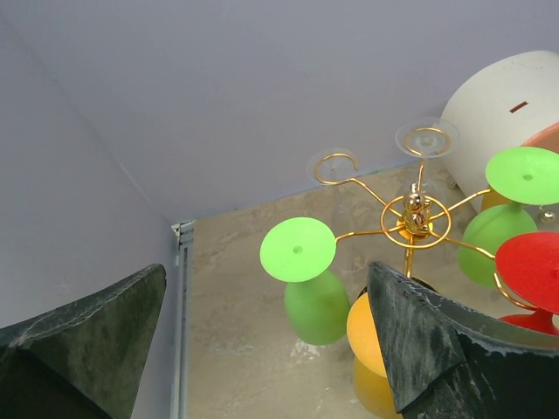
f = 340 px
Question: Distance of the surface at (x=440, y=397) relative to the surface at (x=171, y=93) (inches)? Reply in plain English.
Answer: The surface at (x=171, y=93) and the surface at (x=440, y=397) are 23.9 inches apart.

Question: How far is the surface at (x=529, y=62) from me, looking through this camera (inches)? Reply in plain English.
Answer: In this image, the depth of the surface at (x=529, y=62) is roughly 20.0 inches.

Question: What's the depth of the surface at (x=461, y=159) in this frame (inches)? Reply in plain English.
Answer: Measured from the camera, the surface at (x=461, y=159) is 21.9 inches away.

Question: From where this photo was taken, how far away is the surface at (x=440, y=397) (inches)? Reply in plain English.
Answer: The camera's distance to the surface at (x=440, y=397) comes out to 3.2 inches.

